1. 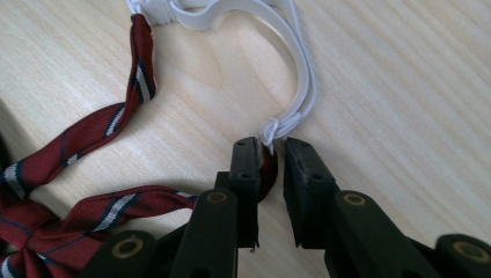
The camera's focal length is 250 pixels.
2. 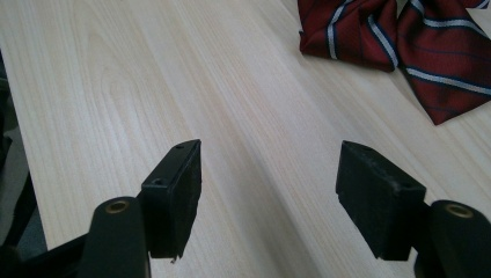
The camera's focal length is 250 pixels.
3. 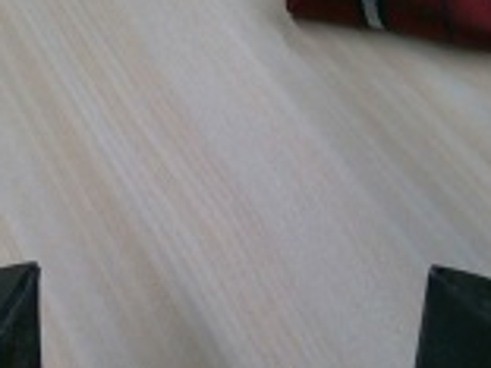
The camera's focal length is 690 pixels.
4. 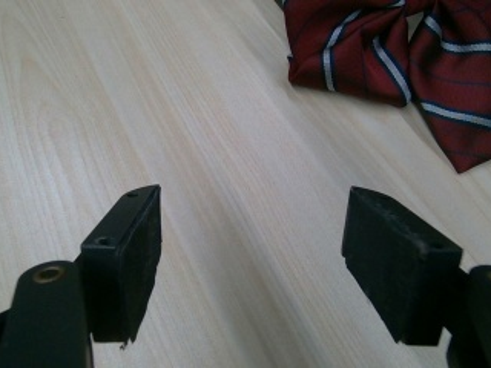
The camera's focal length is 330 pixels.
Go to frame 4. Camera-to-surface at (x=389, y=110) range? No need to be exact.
Roughly 0.19 m from the viewpoint.
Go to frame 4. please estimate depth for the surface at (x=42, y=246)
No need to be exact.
I'd say 0.16 m.
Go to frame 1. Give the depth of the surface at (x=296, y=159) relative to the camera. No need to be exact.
That's 0.08 m.
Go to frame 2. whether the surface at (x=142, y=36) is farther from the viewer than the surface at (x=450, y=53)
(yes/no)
yes
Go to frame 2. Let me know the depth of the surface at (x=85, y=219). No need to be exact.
0.16 m from the camera.
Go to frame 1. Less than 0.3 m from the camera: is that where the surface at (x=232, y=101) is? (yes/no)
yes
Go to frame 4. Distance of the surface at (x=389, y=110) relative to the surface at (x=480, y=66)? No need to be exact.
Around 0.05 m, point to point.
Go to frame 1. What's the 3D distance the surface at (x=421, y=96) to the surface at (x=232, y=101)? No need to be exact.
They're about 0.08 m apart.
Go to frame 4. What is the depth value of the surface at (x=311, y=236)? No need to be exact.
Close to 0.17 m.
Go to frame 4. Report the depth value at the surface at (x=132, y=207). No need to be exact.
0.09 m, roughly.
